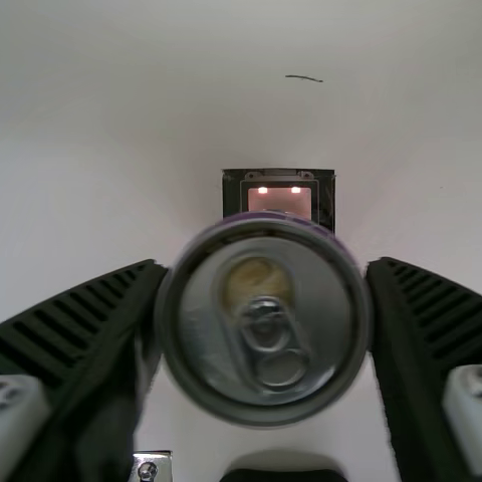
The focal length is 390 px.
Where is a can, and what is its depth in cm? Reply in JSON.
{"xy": [262, 308], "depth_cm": 10.4}
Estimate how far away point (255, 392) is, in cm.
10.3
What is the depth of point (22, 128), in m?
0.239
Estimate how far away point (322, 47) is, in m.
0.240
